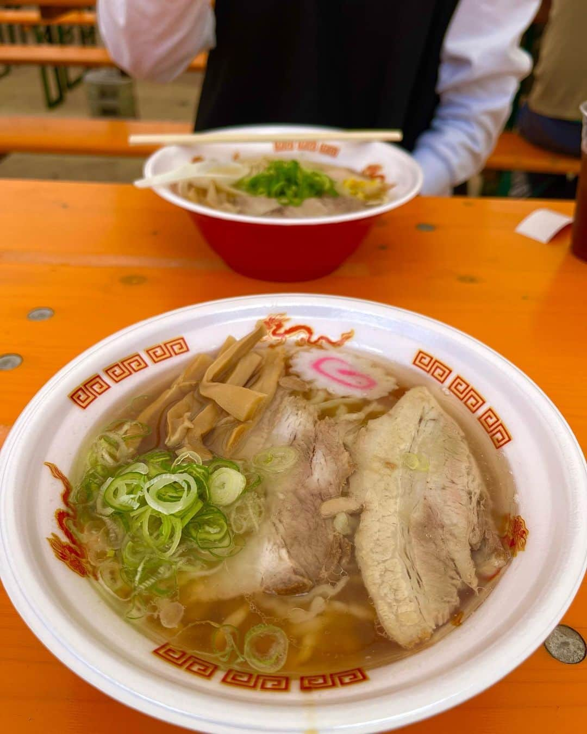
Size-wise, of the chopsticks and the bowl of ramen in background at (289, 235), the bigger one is the chopsticks.
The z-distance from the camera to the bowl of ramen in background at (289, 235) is fifty centimetres.
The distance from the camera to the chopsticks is sixty-three centimetres.
